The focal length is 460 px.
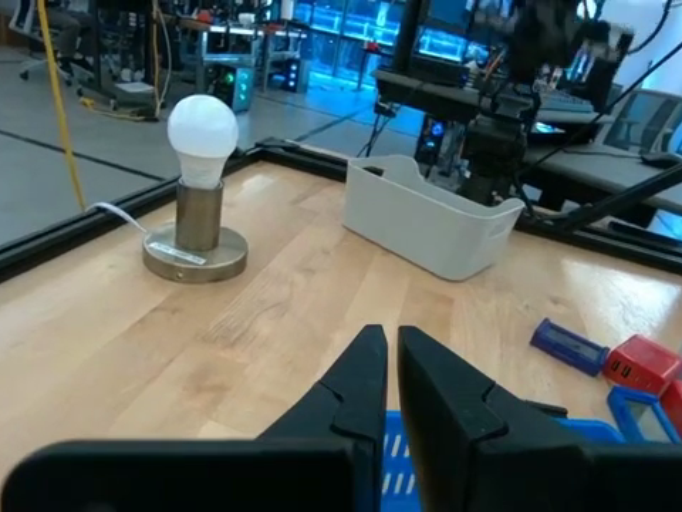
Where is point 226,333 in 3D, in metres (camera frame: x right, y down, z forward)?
(-0.089, 0.060, 0.359)

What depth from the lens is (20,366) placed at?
0.29 metres

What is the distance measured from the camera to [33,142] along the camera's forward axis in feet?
10.19

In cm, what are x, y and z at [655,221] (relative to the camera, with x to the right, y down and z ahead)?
(61.8, -6.9, 88.9)

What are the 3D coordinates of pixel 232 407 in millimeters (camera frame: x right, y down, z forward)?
(-69, 97, 293)

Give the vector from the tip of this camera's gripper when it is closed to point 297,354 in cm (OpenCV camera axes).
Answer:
(-4.5, 5.5, 24.4)

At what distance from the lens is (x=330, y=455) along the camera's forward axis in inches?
1.37

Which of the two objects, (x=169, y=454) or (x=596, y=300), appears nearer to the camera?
(x=169, y=454)

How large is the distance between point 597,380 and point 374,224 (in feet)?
0.95

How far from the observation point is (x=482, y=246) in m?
0.51

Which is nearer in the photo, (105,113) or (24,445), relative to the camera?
(24,445)

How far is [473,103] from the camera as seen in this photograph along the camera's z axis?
1050mm

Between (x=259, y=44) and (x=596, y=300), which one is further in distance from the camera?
(x=259, y=44)

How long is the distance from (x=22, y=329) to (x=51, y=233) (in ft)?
0.40

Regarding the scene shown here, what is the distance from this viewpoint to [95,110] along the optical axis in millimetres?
4094

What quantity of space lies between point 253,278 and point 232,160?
33.6cm

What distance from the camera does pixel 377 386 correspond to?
74 millimetres

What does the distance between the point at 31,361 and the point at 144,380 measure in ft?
0.23

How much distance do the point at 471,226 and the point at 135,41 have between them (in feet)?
14.13

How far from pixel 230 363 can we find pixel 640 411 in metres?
0.31

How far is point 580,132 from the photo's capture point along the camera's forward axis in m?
1.14

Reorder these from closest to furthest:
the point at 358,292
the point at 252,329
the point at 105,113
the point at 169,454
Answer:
the point at 169,454 < the point at 252,329 < the point at 358,292 < the point at 105,113

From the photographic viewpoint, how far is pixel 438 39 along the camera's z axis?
3.666 feet

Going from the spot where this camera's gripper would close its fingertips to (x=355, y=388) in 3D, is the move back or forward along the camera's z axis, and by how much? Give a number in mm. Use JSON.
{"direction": "back", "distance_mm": 37}

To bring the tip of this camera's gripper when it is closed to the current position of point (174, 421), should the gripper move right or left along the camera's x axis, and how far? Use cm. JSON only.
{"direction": "left", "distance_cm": 11.1}

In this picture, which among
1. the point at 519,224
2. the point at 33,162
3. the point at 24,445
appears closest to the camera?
the point at 24,445

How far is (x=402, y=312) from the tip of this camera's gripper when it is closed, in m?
0.34
